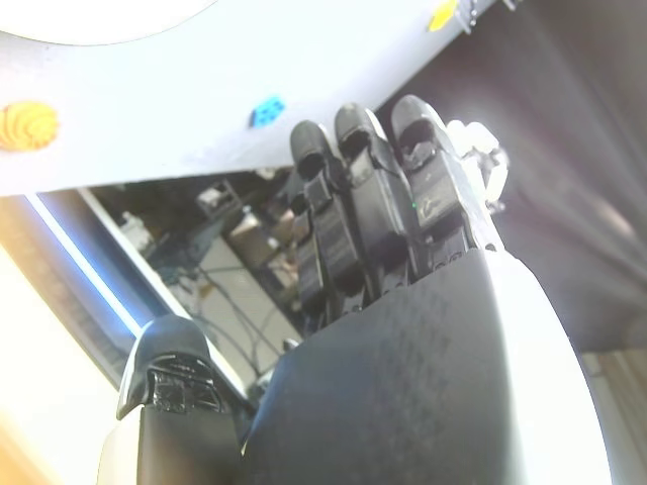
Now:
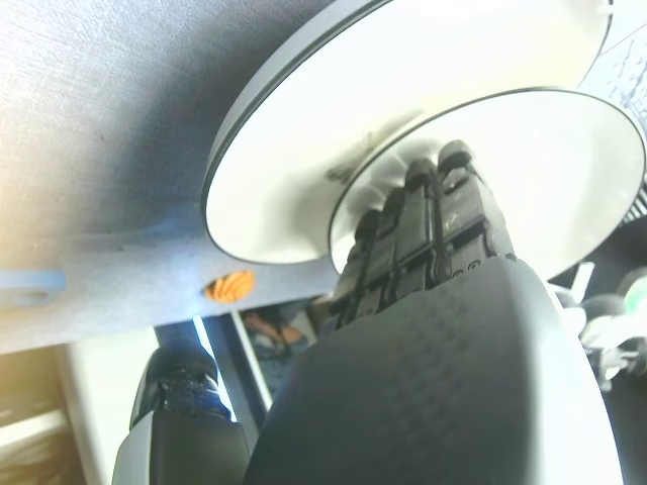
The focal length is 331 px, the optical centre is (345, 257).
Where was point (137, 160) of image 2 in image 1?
out of view
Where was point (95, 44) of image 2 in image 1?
out of view
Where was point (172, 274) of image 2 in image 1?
out of view
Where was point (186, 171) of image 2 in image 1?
out of view
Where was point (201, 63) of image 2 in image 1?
out of view
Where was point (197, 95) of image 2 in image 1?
out of view
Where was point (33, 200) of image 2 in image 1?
out of view
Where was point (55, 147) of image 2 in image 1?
out of view
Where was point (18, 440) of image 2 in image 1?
out of view
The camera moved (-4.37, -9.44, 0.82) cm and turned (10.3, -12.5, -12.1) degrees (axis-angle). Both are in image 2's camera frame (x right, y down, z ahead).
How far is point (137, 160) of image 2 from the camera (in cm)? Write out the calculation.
In image 1: out of view, so can't triangulate
Estimated depth ≈ 12.4 cm
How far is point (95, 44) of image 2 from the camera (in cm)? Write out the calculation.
In image 1: out of view, so can't triangulate
Estimated depth ≈ 8.4 cm
